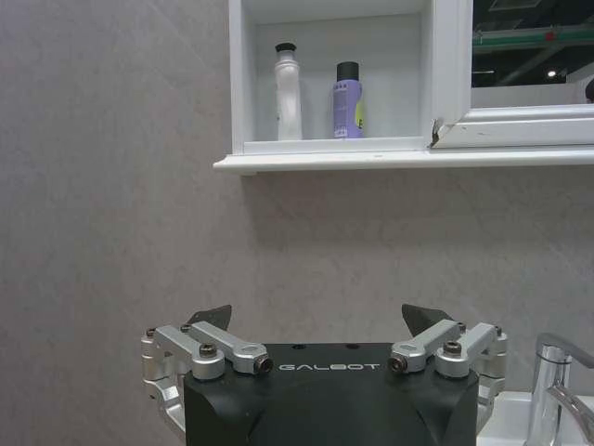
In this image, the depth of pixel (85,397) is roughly 28 in.
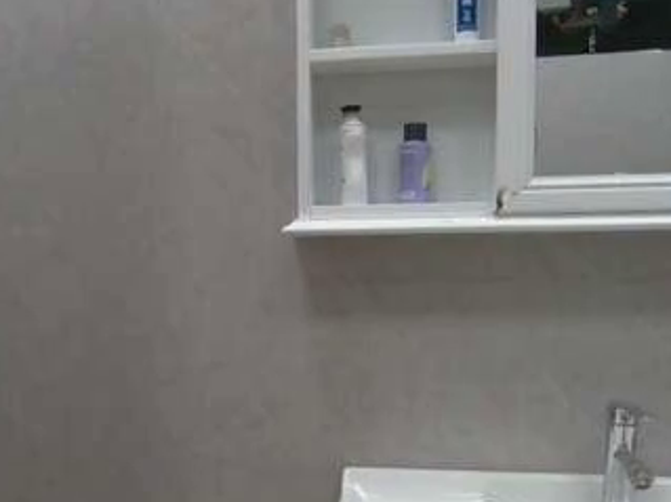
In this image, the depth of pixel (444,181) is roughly 51 in.
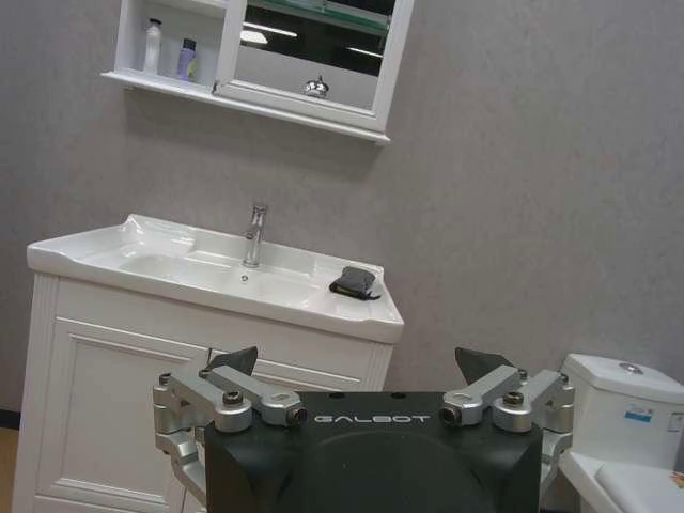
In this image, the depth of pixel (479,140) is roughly 50 in.
